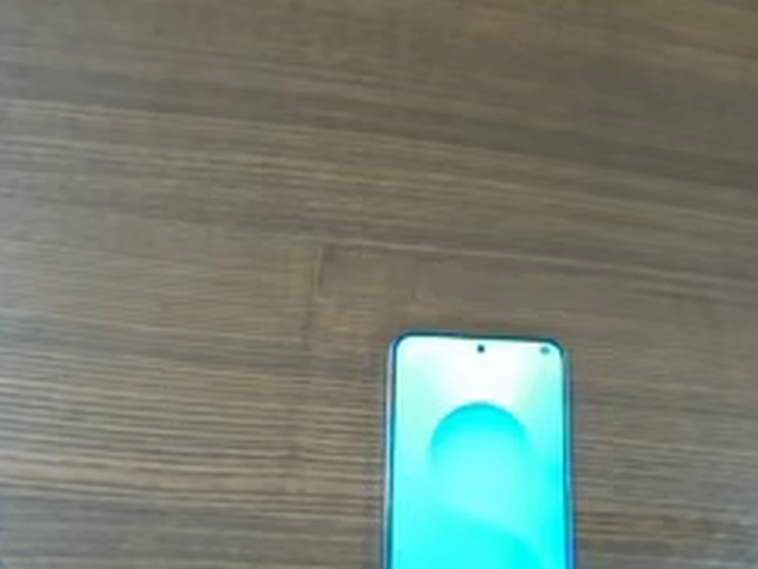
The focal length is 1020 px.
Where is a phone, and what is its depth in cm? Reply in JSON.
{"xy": [479, 444], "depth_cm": 38.2}
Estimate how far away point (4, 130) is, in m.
0.37
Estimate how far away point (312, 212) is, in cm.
39.5
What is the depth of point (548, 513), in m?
0.38
